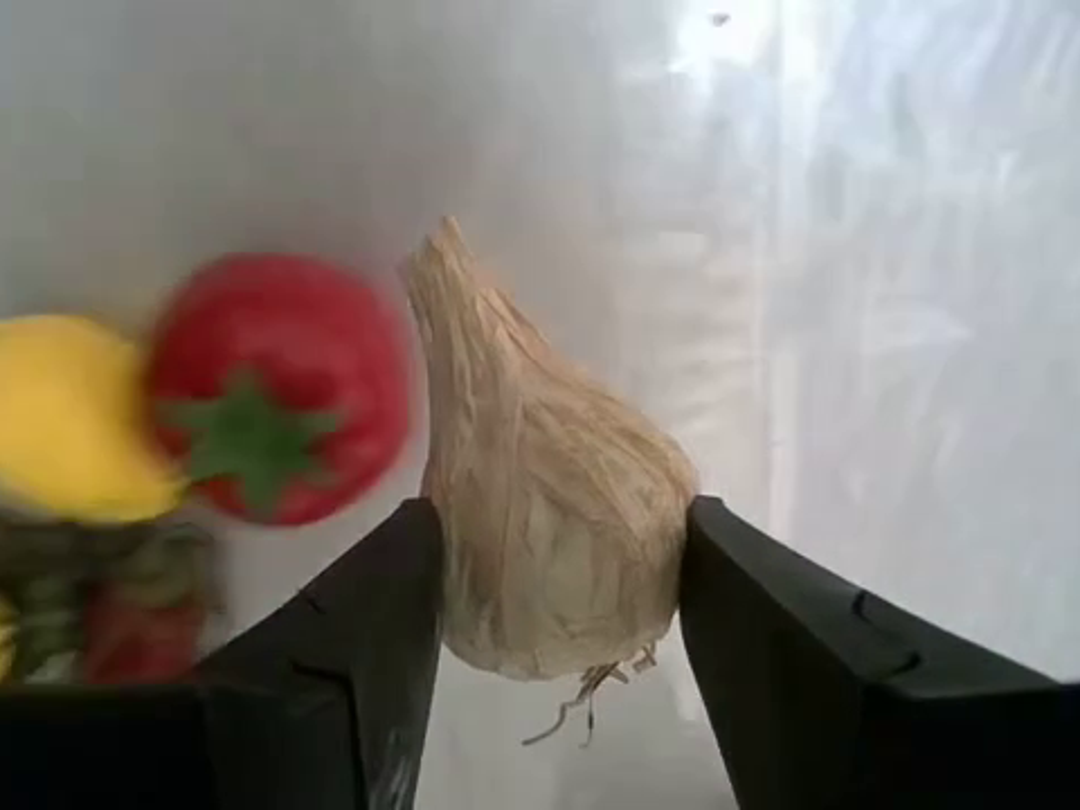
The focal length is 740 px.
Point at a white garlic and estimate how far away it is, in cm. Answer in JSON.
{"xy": [543, 507], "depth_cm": 9.7}
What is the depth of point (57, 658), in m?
0.205
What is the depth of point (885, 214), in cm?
18.2
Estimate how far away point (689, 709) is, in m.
0.257
